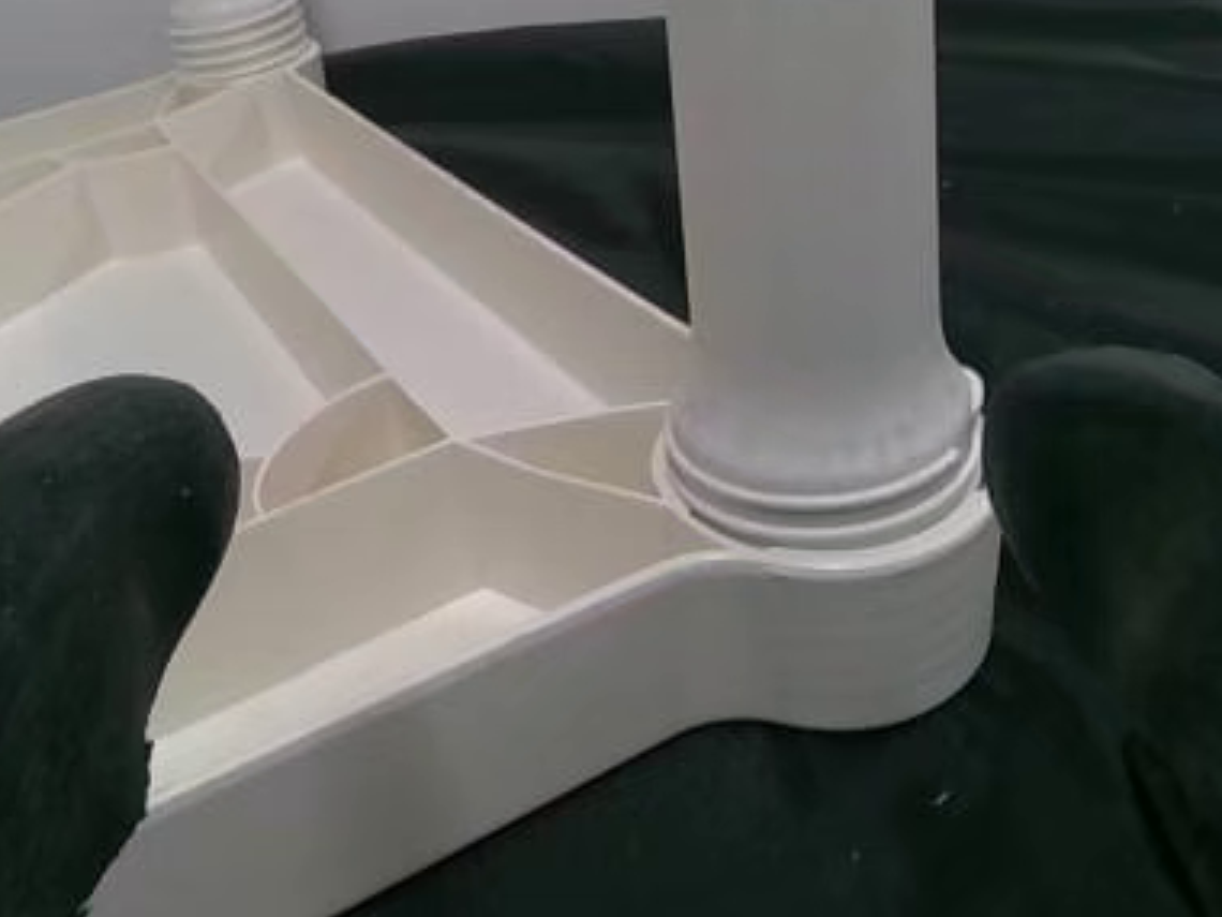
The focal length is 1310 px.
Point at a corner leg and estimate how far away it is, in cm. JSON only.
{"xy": [795, 14], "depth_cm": 18.2}
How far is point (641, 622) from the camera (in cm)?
21.1
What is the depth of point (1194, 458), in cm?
7.8
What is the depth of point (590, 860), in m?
0.21
